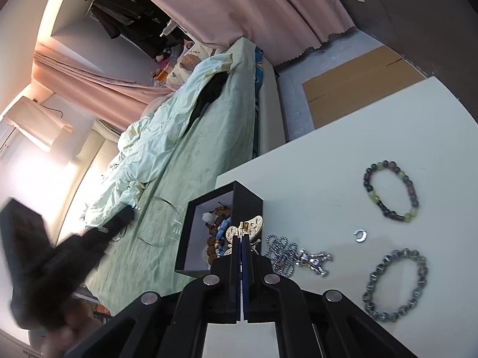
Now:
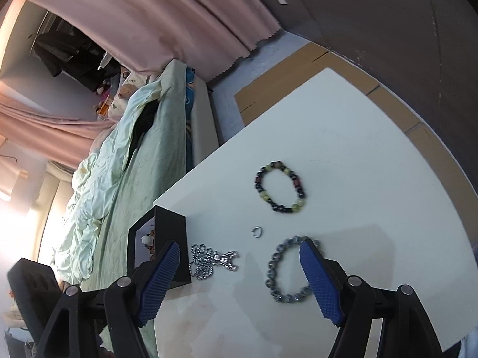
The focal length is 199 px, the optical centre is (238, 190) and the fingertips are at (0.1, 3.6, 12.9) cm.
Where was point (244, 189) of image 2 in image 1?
[341, 184]
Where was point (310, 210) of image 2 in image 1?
[422, 222]
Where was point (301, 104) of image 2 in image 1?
[410, 106]
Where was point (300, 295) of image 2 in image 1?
[397, 315]
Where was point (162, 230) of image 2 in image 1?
[237, 211]
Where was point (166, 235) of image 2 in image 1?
[241, 218]
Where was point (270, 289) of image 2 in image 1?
[367, 304]
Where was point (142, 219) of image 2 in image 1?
[211, 193]
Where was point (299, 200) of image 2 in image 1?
[412, 209]
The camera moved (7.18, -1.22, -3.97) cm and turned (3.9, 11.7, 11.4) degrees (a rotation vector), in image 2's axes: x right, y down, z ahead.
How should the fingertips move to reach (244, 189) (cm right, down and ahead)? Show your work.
In image 1: (341, 184)
Lens distortion: too large to triangulate
Depth ≈ 26.8 cm
Right of the camera = (x − centre x) × depth ÷ focal length = (244 − 238) × 26.8 ÷ 199 = 0.8 cm
Down from the camera = (y − centre y) × depth ÷ focal length = (189 − 190) × 26.8 ÷ 199 = -0.1 cm
From the fingertips = (right, down, depth) − fingertips = (0.8, -0.1, 26.8) − (0.1, 3.6, 12.9) = (0.7, -3.7, 13.9) cm
Is that point where the fingertips would close? no
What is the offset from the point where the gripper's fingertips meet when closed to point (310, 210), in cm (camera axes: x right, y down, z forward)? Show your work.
In image 1: (422, 222)
Lens distortion: too large to triangulate
Depth ≈ 19.5 cm
Right of the camera ≈ 7.4 cm
Down from the camera ≈ 2.0 cm
From the fingertips = (right, down, depth) − fingertips = (7.4, 2.0, 19.5) − (0.1, 3.6, 12.9) = (7.3, -1.6, 6.6) cm
Is that point where the fingertips would close? no
